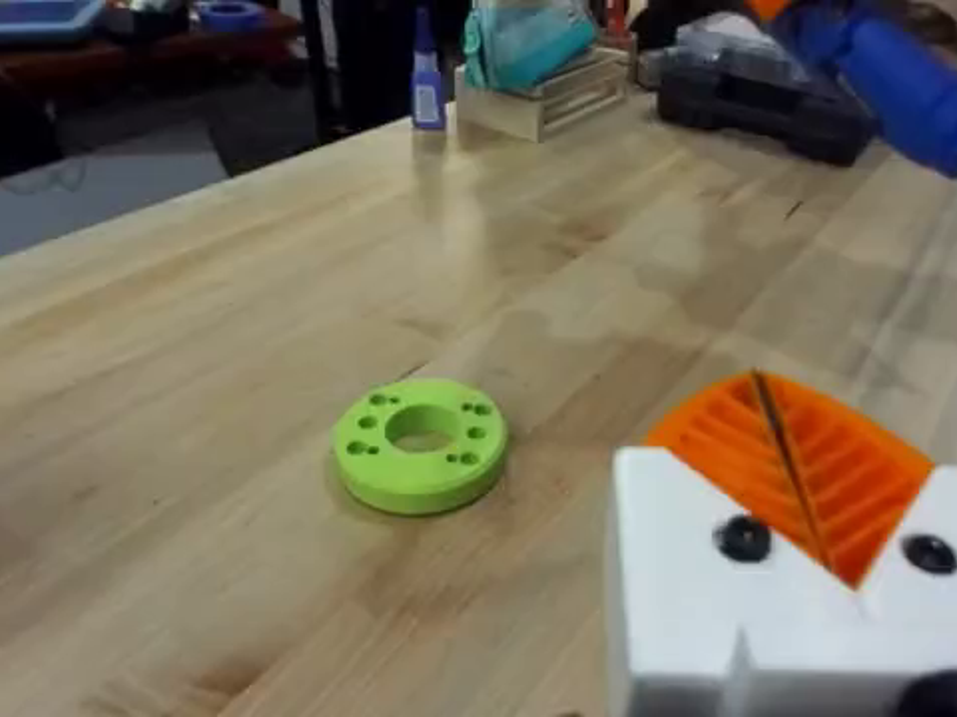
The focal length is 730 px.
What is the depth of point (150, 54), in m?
1.319
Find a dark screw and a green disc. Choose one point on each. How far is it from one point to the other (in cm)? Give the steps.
Dark screw: pixel (740, 536), depth: about 11.0 cm
Green disc: pixel (421, 431), depth: about 40.4 cm
Gap in the image plane: about 11.2 cm
Depth gap = 40.4 - 11.0 = 29.4 cm
Distance = sqrt(gap in the image plane^2 + depth gap^2) = sqrt(11.2^2 + 29.4^2) = 31.5 cm
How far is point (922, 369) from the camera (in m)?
0.494
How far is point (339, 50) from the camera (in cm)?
241.1
